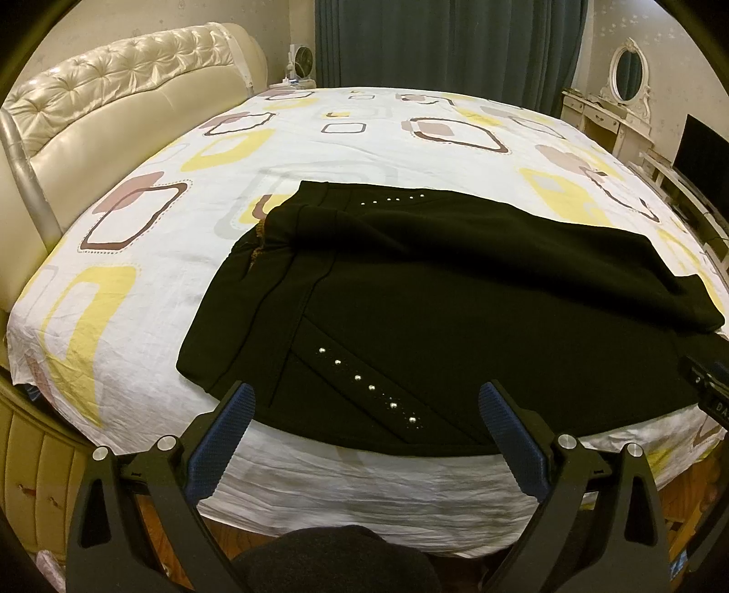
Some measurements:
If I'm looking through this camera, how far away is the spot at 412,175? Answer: 40.5 centimeters
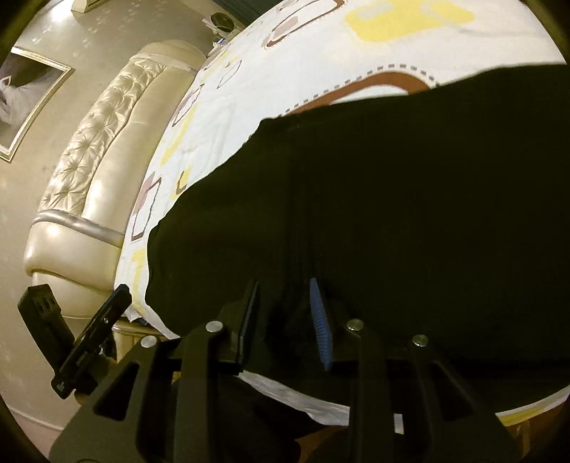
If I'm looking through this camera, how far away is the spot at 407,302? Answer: 9.5 centimeters
